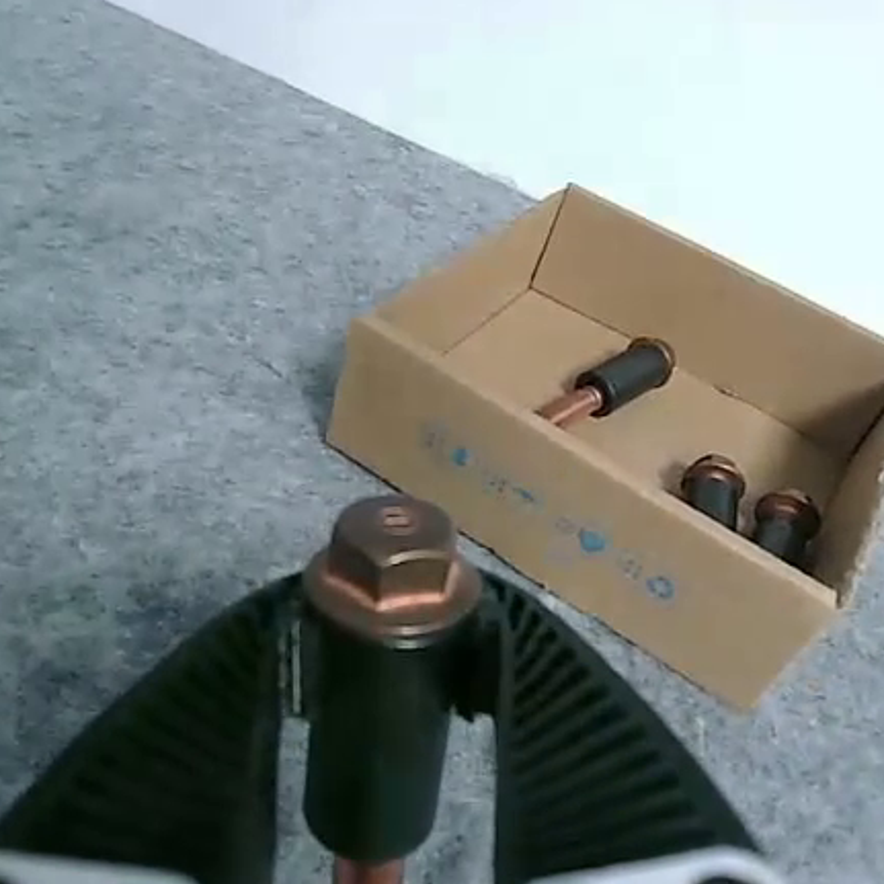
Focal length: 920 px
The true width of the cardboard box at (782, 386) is 0.153 m.
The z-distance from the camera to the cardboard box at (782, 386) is 0.364 m.
